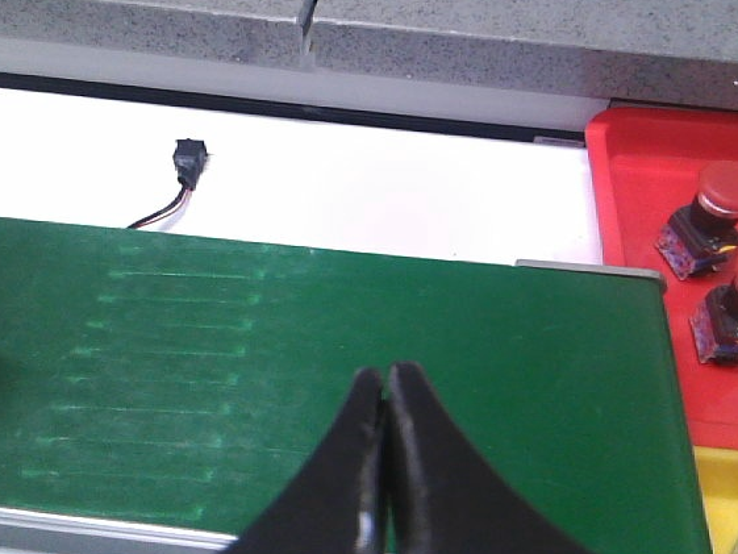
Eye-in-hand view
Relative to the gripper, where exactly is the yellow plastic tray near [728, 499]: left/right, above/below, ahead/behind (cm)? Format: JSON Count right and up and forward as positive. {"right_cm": 17.4, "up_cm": -17.2, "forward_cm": 17.1}
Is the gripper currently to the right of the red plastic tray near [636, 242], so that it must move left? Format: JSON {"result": false}
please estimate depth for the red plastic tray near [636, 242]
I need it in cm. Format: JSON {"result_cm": 44.0}
